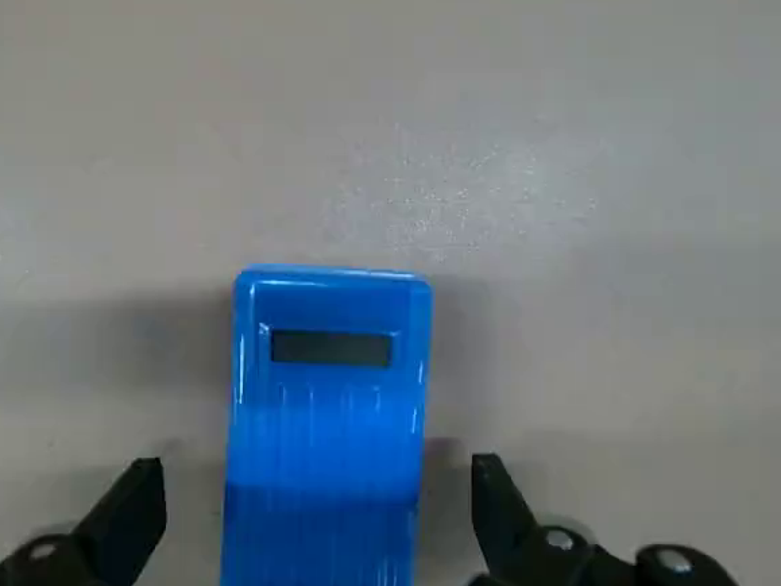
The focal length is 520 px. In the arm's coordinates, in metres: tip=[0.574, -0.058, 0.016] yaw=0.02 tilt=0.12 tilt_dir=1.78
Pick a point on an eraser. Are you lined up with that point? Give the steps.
Eraser: pixel (328, 436)
Where the gripper would land: (322, 459)
Offset right in the picture ≈ 0.003 m
Offset up in the picture ≈ 0.015 m
Picture right, in the arm's axes = (cos(yaw), sin(yaw)) = (cos(0.02), sin(0.02)) = (1.000, 0.020)
Picture up, in the arm's axes = (-sin(yaw), cos(yaw)) = (-0.020, 1.000)
Move = offset right * picture right + offset up * picture up = 0.003 * (1.000, 0.020) + 0.015 * (-0.020, 1.000) = (0.003, 0.015) m
Goal = tip + move = (0.574, -0.058) + (0.003, 0.015) = (0.577, -0.043) m
Distance to move = sqrt(0.003^2 + 0.015^2) = 0.015 m
Lined up (within 0.02 m)? 0.015 < 0.02, so yes
